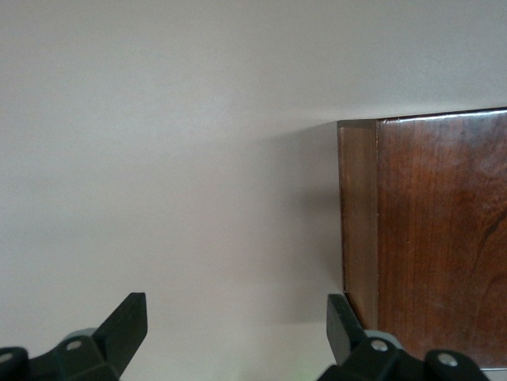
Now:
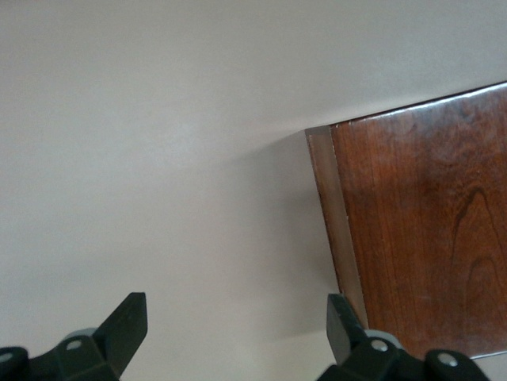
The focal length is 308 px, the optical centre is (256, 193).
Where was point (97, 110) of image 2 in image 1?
[129, 68]
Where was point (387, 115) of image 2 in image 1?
[438, 118]
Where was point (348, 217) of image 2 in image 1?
[378, 214]
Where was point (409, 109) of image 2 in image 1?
[460, 115]
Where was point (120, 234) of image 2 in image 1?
[134, 198]
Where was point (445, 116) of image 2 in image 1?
[496, 127]
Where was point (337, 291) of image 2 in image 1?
[340, 288]
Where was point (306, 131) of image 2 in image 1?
[339, 122]
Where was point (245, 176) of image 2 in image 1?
[270, 159]
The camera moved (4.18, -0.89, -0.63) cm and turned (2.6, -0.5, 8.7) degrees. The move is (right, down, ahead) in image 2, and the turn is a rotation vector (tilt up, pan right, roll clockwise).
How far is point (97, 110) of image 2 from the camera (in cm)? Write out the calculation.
Match in image 1: (129, 68)
Lens distortion: small
With the camera's turn undone = (129, 68) rotated by (-2.6, 0.5, -8.7) degrees = (118, 104)
Shift in x = 118 − 97 = 21 px
Pixels from centre = 118 − 256 = -138 px
Depth = (focal length × move right − pixels from centre × move ahead) / shift = (308 × 4.18 − (-138) × (-0.63)) / 21 = (1287.44 − 86.94) / 21 = 1200.5 / 21 = 57.2 cm
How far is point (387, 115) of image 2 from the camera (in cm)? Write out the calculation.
Match in image 1: (438, 118)
Lens distortion: small
With the camera's turn undone = (438, 118) rotated by (-2.6, 0.5, -8.7) degrees = (427, 106)
Shift in x = 427 − 387 = 40 px
Pixels from centre = 427 − 256 = 171 px
Depth = (focal length × move right − pixels from centre × move ahead) / shift = (308 × 4.18 − 171 × (-0.63)) / 40 = (1287.44 − (-107.73)) / 40 = 1395.17 / 40 = 34.9 cm
